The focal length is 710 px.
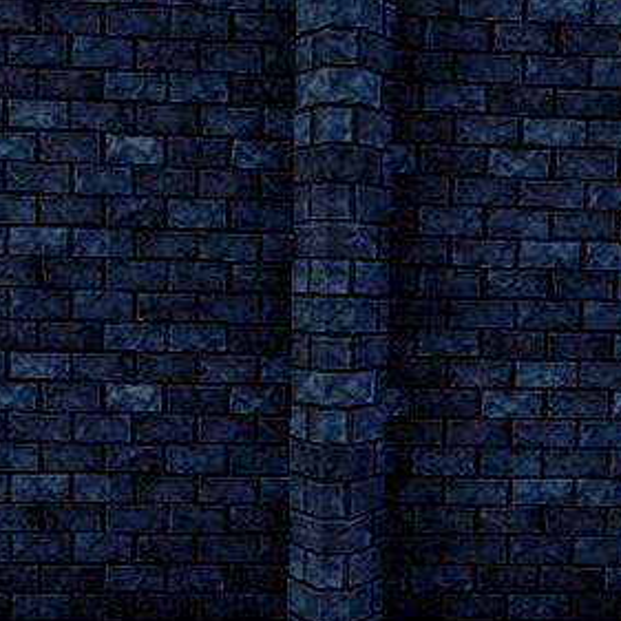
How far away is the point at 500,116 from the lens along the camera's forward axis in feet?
14.0

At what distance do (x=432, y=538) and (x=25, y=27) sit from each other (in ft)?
12.9

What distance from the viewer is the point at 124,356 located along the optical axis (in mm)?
4499

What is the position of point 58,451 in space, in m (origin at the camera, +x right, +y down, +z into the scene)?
(-1.50, 0.88, 4.55)

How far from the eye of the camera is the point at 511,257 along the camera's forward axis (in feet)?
14.0

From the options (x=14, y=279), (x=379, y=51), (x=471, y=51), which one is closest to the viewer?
(x=379, y=51)

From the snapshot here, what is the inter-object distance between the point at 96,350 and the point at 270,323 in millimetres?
1068

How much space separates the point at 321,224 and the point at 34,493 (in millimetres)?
2538

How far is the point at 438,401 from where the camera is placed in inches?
171

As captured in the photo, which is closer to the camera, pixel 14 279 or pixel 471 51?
pixel 471 51

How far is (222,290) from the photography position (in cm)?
444

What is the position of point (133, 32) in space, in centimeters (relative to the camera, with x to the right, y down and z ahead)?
(-101, -165, 445)

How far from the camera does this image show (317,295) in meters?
3.59

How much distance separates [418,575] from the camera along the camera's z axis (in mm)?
4378

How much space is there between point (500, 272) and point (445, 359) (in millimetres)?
637

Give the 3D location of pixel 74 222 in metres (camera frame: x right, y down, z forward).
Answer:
(-1.38, -0.52, 4.51)

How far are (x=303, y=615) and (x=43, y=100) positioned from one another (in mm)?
3325

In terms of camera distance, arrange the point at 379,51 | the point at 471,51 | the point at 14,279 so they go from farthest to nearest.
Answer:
the point at 14,279 > the point at 471,51 > the point at 379,51

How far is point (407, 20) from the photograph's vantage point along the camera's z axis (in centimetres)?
430

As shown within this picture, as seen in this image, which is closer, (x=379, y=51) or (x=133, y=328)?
(x=379, y=51)

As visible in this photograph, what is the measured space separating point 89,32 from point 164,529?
119 inches

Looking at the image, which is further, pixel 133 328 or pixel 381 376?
pixel 133 328

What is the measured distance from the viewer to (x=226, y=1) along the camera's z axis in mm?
4394
